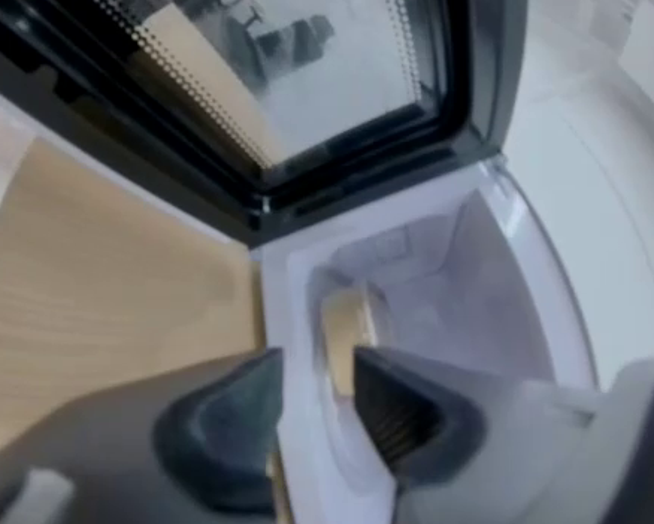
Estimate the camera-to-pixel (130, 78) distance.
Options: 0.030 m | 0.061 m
0.061 m
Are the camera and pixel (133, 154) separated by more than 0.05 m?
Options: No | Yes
Yes
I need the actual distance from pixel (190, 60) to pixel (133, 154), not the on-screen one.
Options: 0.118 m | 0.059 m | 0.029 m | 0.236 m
0.059 m
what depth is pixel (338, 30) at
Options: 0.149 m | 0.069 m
0.069 m
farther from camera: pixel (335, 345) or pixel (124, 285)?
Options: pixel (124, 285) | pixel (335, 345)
pixel (335, 345)
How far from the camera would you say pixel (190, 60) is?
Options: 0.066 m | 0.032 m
0.066 m
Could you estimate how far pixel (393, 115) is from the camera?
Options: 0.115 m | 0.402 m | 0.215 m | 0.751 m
0.115 m
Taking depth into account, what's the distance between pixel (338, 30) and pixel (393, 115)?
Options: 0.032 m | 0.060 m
0.060 m
